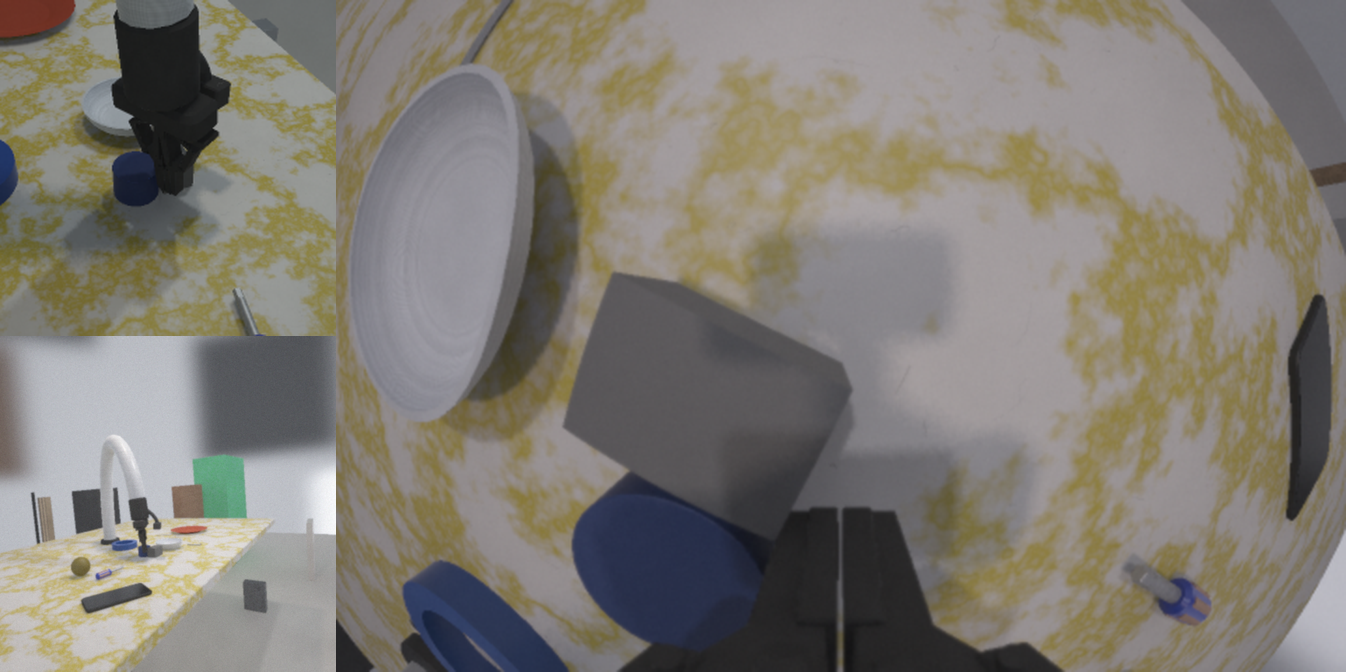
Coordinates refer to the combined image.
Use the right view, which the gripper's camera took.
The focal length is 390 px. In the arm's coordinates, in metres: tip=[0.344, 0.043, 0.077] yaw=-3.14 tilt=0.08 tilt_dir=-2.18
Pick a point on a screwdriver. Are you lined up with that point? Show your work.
Screwdriver: at (1175, 595)
Where the gripper would land: (836, 490)
Error right in the image ≈ 0.149 m
Error up in the image ≈ -0.073 m
Image right, in the arm's axes = (cos(yaw), sin(yaw)) = (cos(-3.14), sin(-3.14)) = (-1.000, -0.002)
Image up, in the arm's axes = (-sin(yaw), cos(yaw)) = (0.002, -1.000)
Move = error right × image right + error up × image up = 0.149 × (-1.000, -0.002) + (-0.073) × (0.002, -1.000) = (-0.149, 0.073) m
Goal = tip + move = (0.344, 0.043) + (-0.149, 0.073) = (0.195, 0.116) m
Distance to move = √((-0.149)² + 0.073²) = 0.166 m
Lined up (within 0.02 m)? 0.166 ≥ 0.02, so no
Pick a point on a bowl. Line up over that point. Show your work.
Bowl: at (442, 242)
Where the gripper would land: (836, 490)
Error right in the image ≈ -0.142 m
Error up in the image ≈ 0.077 m
Image right, in the arm's axes = (cos(yaw), sin(yaw)) = (cos(-3.14), sin(-3.14)) = (-1.000, -0.002)
Image up, in the arm's axes = (-sin(yaw), cos(yaw)) = (0.002, -1.000)
Move = error right × image right + error up × image up = -0.142 × (-1.000, -0.002) + 0.077 × (0.002, -1.000) = (0.142, -0.077) m
Goal = tip + move = (0.344, 0.043) + (0.142, -0.077) = (0.486, -0.034) m
Distance to move = √(0.142² + (-0.077)²) = 0.162 m
Lined up before moving (within 0.02 m)? 0.162 ≥ 0.02, so no
